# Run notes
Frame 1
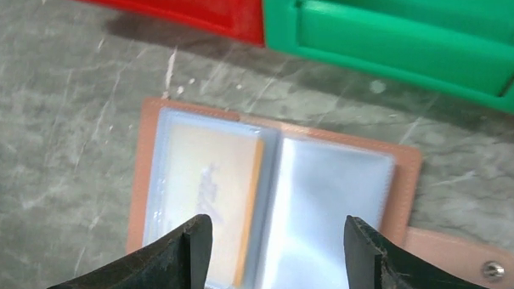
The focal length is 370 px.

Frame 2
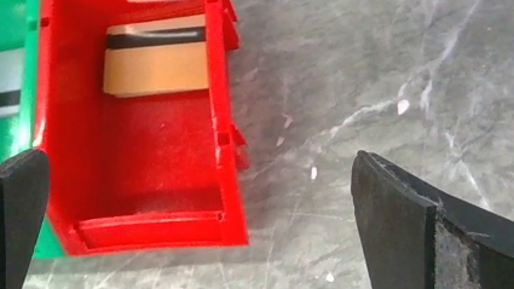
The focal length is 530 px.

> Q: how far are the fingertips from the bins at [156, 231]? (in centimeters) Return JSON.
{"answer_cm": 19}
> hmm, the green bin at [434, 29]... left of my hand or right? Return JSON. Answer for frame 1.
{"answer": "right"}
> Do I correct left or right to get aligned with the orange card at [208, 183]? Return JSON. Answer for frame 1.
{"answer": "left"}
